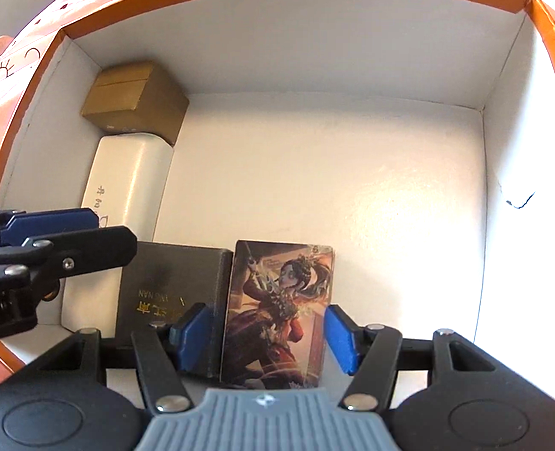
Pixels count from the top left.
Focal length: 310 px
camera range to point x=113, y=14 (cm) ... 15
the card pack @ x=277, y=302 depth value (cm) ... 17
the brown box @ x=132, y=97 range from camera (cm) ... 19
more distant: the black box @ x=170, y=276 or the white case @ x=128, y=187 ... white case
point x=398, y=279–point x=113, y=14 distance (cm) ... 25
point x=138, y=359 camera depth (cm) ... 7
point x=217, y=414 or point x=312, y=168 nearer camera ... point x=217, y=414
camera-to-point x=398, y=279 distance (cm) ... 18
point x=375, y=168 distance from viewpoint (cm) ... 20
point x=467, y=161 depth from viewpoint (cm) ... 18
